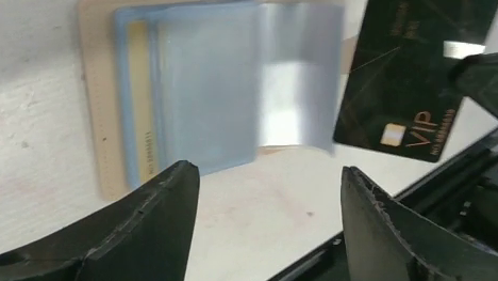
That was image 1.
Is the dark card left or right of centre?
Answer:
right
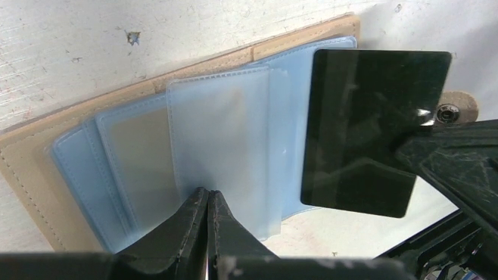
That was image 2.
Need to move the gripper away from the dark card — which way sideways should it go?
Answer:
left
